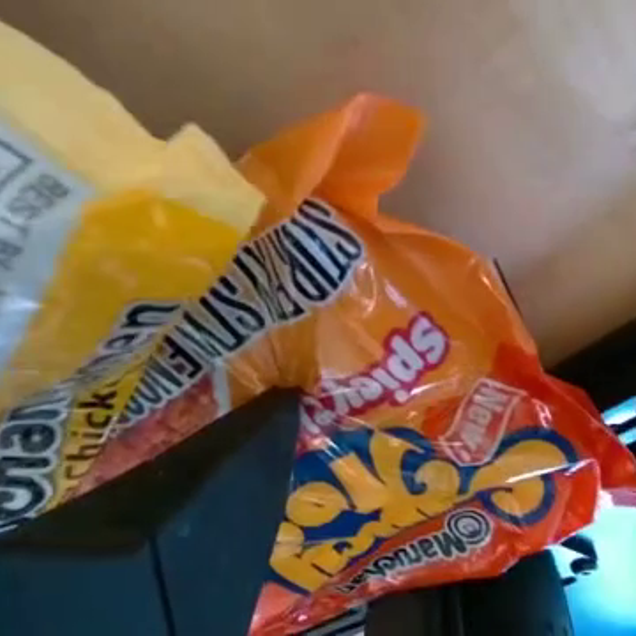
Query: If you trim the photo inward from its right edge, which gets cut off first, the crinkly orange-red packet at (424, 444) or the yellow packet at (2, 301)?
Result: the crinkly orange-red packet
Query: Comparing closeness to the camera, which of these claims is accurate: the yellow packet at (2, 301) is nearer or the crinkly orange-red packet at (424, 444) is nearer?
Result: the yellow packet is nearer
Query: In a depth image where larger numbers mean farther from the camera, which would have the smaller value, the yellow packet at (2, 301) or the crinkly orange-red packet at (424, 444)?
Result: the yellow packet
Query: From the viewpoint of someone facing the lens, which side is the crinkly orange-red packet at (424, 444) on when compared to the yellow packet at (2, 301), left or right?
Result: left
